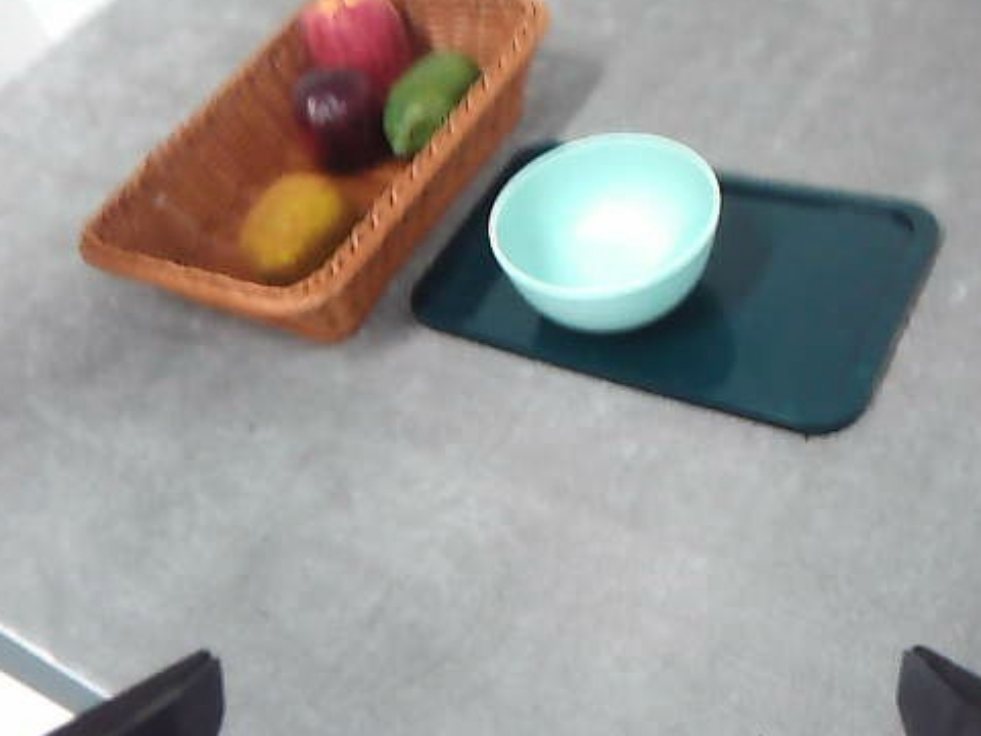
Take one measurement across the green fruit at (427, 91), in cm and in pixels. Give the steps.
True span ≈ 7.2 cm
Opposite edges: (388, 142), (457, 53)
Span in pixels = √((457 − 388)² + (142 − 53)²) = 113 px
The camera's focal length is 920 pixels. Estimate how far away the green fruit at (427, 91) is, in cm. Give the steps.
Depth = focal length × true span / span in pixels = 920 × 7.2 / 113 = 58.6 cm
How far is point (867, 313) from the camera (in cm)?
47.3
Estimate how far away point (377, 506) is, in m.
0.467
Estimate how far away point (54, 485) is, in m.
0.519
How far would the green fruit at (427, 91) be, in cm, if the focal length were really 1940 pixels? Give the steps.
Depth = focal length × true span / span in pixels = 1940 × 7.2 / 113 = 123.6 cm
